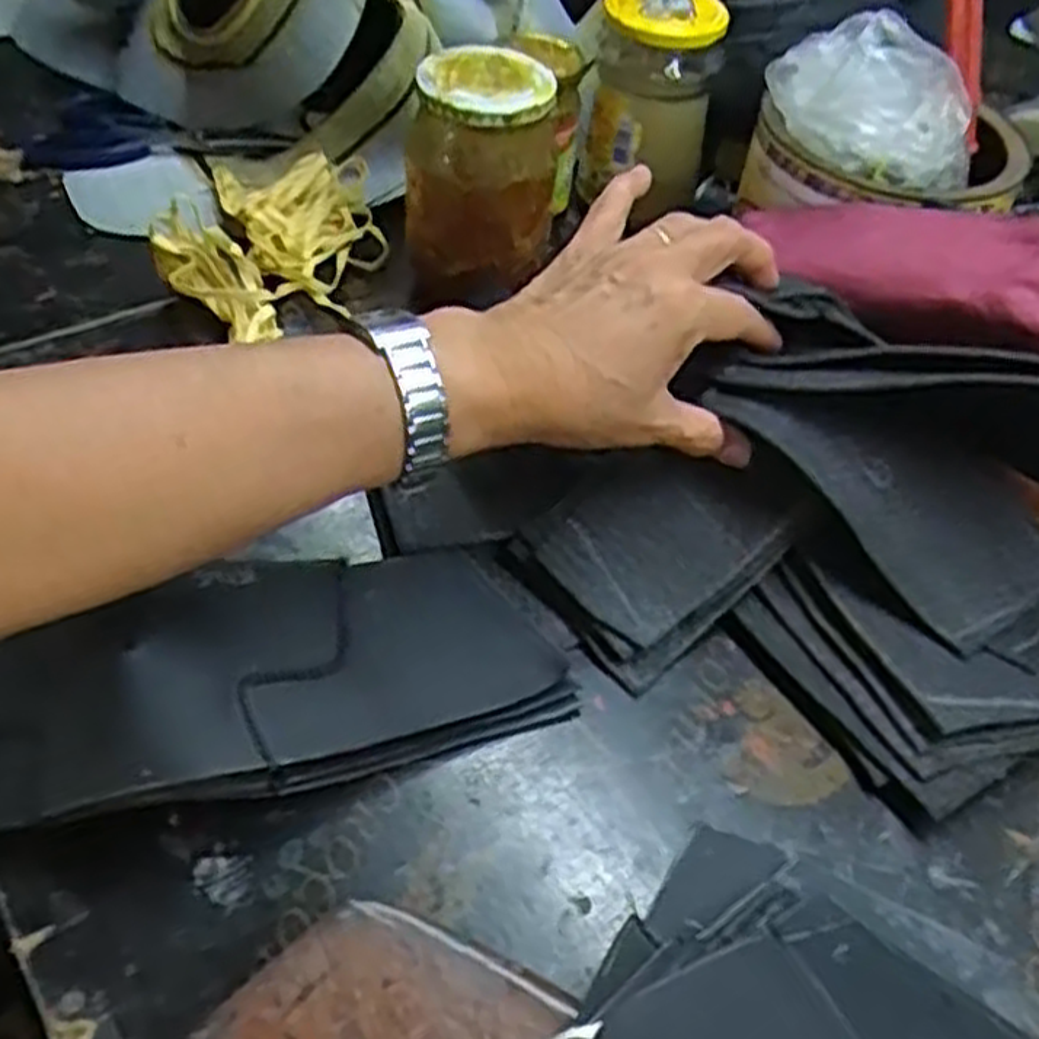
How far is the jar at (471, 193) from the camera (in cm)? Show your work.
Edge pixels: (481, 45), (481, 306)
True size: about 13.7 cm
Apparent size = 306 - 45 = 261 px
Focal length: about 1040 px
Distance = focal length * true size / apparent size = 1040 * 13.7 / 261 = 54.6 cm
